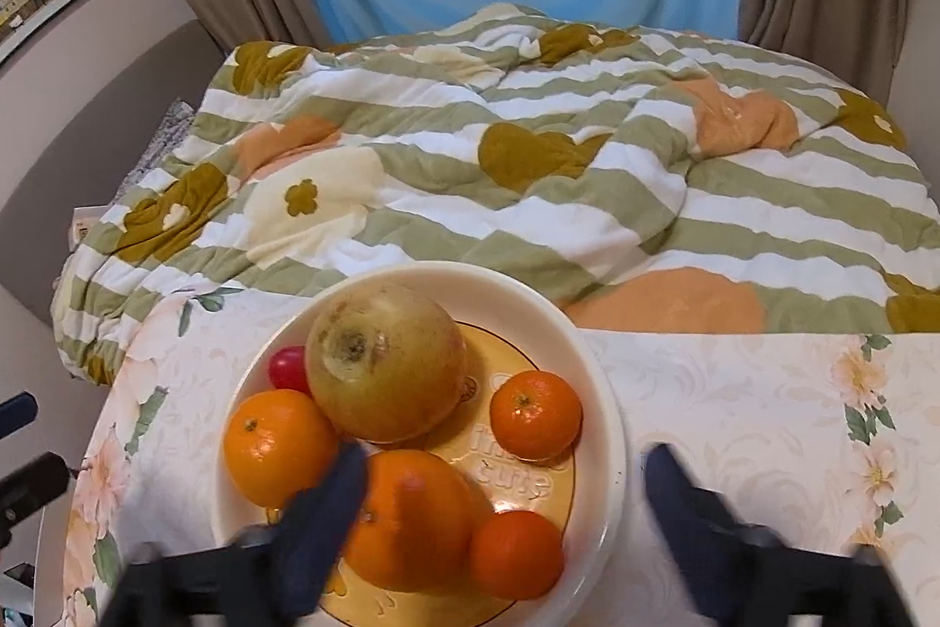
Prompt: what depth is the bowl located at (599, 420) at
Answer in inches.
Response: 6.3 in

Prompt: what depth is the big yellow fruit located at (386, 369) at
Answer in inches.
Response: 6.1 in

Prompt: what depth is the small mandarin located at (518, 555) at
Answer in inches.
Response: 5.3 in

Prompt: Not the length, the width: how wide is the big yellow fruit located at (386, 369) in inches?
Response: 2.7 in

